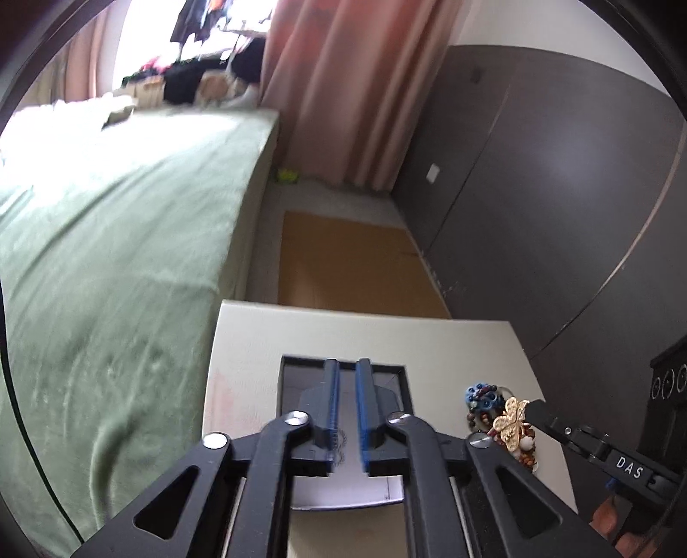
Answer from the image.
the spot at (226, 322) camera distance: 26 centimetres.
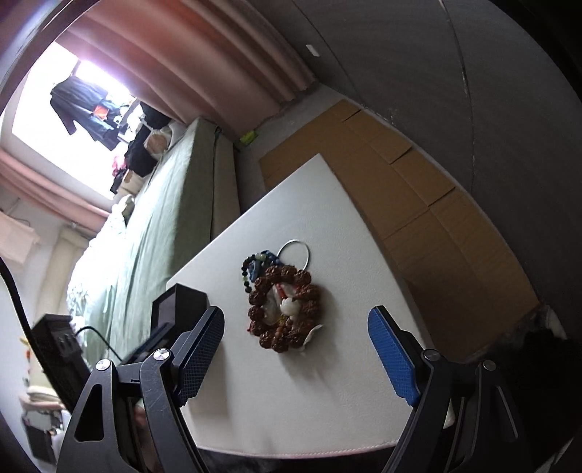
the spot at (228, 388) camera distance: 25 centimetres.
